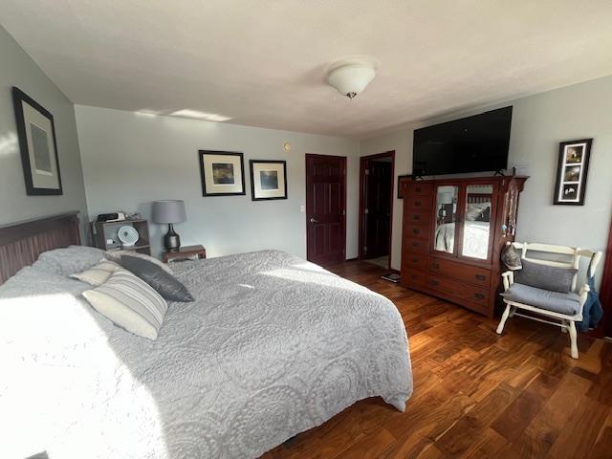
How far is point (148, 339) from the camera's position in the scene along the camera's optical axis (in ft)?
3.82

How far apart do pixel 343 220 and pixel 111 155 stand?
11.9 ft

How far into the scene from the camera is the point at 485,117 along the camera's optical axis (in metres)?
2.83

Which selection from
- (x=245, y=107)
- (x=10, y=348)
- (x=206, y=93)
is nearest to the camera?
(x=10, y=348)

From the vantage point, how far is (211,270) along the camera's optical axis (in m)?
2.28

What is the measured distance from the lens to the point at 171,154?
335 centimetres

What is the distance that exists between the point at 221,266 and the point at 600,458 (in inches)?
106

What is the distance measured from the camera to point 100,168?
9.80 feet

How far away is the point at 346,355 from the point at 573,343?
214cm

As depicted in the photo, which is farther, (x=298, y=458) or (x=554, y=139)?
(x=554, y=139)

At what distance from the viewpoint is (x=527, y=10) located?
1.41 metres

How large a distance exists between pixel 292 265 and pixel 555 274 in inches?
98.3

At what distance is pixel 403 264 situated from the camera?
12.3 ft

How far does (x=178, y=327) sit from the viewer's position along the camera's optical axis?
1309mm

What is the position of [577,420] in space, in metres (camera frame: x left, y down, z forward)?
(-1.67, 1.17, 1.60)

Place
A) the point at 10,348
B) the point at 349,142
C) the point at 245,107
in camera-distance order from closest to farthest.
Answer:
the point at 10,348
the point at 245,107
the point at 349,142

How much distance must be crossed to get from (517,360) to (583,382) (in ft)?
1.23

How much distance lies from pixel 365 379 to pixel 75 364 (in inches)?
54.9

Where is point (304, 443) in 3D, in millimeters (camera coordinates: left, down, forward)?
(8, 1228, 1491)

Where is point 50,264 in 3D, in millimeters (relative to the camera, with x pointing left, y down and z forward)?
(1384, 189, 1403)

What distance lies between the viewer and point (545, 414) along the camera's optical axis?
1643mm

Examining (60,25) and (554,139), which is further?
(554,139)

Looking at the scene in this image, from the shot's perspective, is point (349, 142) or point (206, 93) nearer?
point (206, 93)
